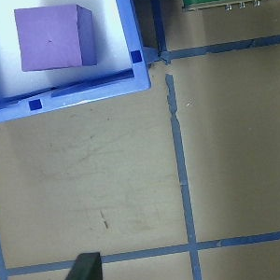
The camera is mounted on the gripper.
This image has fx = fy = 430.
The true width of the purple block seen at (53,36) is 7 cm.
